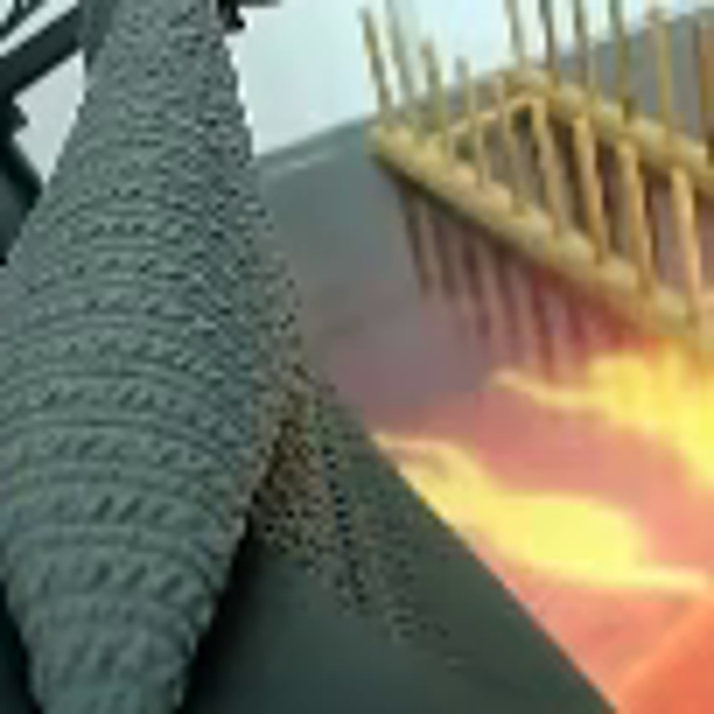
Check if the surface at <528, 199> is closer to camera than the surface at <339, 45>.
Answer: Yes
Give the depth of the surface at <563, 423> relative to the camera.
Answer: The distance from the camera to the surface at <563, 423> is 843 mm.
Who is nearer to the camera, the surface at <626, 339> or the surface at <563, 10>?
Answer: Between the surface at <626, 339> and the surface at <563, 10>, the one closer to the camera is the surface at <626, 339>.
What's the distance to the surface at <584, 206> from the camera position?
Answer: Measured from the camera, the surface at <584, 206> is 1022 mm away.
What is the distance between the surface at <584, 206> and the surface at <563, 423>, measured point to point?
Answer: A string stretched from the surface at <584, 206> to the surface at <563, 423> would measure 222 mm.
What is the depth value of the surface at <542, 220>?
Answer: The surface at <542, 220> appears at a camera distance of 1011 mm.
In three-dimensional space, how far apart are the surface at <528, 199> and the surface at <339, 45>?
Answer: The distance separating the surface at <528, 199> and the surface at <339, 45> is roughly 251 mm.
